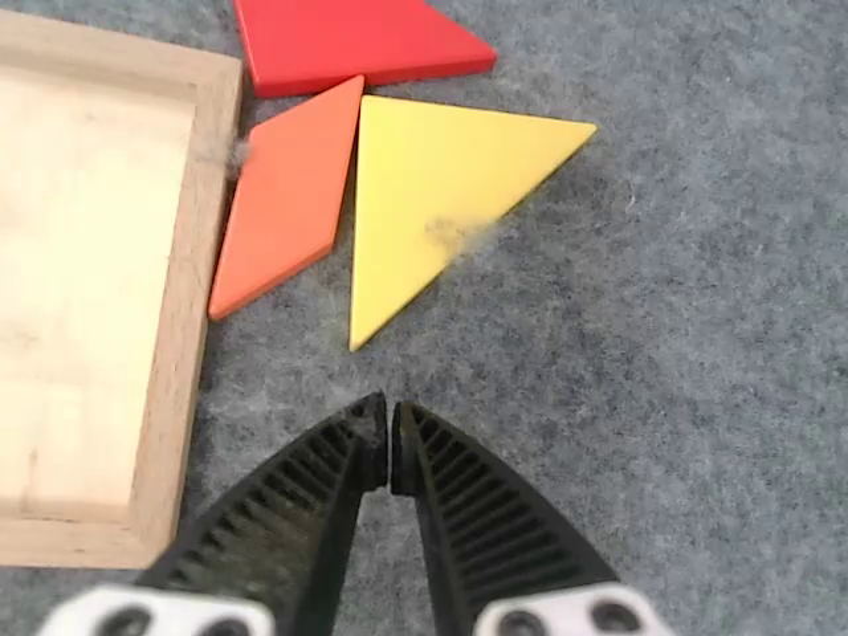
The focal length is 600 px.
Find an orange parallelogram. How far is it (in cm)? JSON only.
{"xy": [289, 192], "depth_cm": 14.8}
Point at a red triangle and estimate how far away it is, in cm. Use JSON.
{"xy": [351, 40], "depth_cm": 16.2}
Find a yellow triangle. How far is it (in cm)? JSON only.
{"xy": [424, 186], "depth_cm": 15.7}
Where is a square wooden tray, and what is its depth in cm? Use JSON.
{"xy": [80, 265], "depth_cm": 13.8}
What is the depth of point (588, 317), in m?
0.170
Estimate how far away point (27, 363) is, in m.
0.133
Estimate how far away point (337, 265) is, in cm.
15.8
